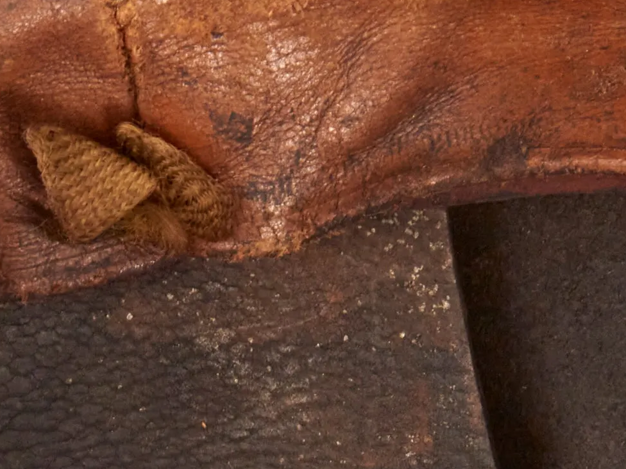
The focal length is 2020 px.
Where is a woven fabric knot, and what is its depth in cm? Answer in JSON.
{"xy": [127, 187], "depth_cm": 34.8}
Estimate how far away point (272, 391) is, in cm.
39.7
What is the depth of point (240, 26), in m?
0.35
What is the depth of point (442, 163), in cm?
37.3
